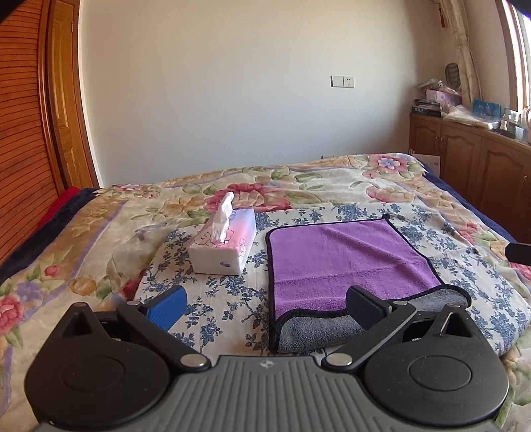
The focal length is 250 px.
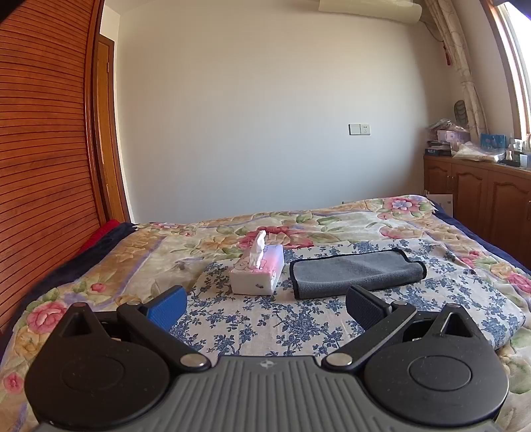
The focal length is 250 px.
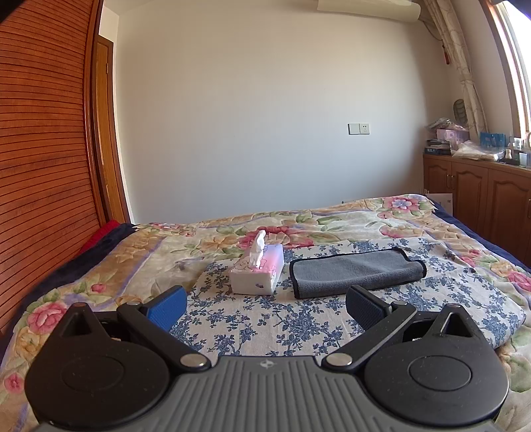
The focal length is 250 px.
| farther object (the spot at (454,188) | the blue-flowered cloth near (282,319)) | the spot at (454,188) |
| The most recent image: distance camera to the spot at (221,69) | 152.8 cm |
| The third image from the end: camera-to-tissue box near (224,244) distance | 39.0 cm |
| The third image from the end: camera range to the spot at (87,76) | 119.8 cm |
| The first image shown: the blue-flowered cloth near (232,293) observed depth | 36.8 cm |
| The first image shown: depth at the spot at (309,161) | 170.4 cm |
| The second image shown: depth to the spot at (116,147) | 164.1 cm |
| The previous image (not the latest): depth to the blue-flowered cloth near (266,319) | 41.4 cm |
